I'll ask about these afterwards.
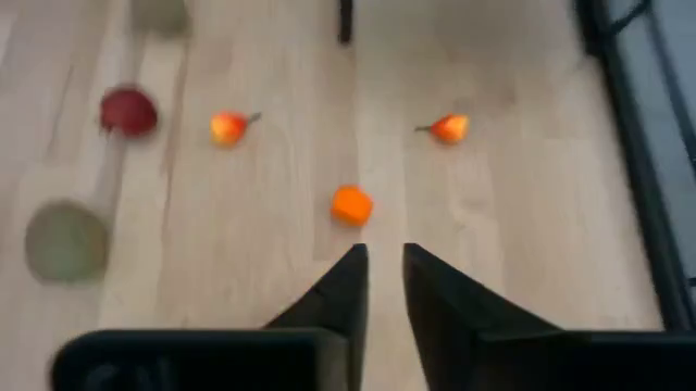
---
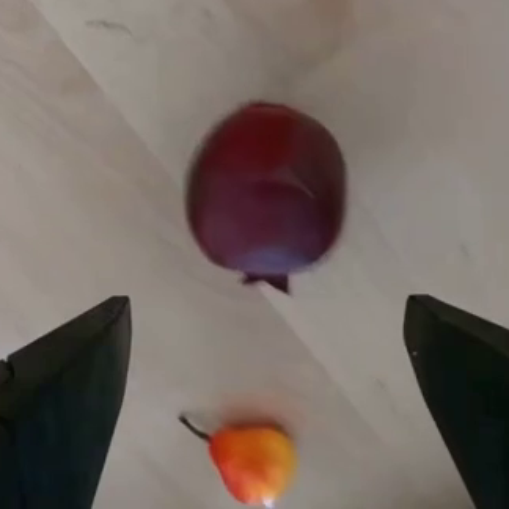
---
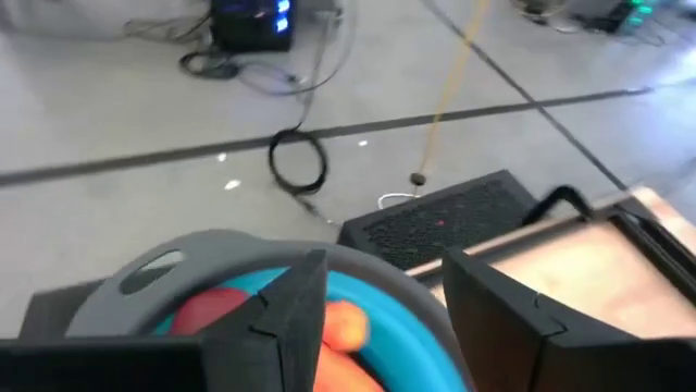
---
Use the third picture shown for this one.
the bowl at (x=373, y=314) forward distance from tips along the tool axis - 8.6 cm
